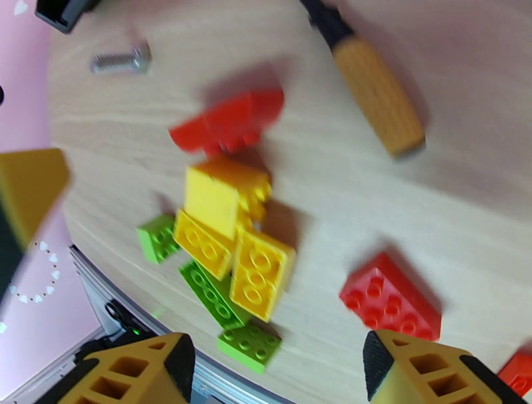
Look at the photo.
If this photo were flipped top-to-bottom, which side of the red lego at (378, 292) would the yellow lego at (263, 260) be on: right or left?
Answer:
Left.
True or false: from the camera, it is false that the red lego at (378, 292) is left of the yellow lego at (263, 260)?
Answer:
True.
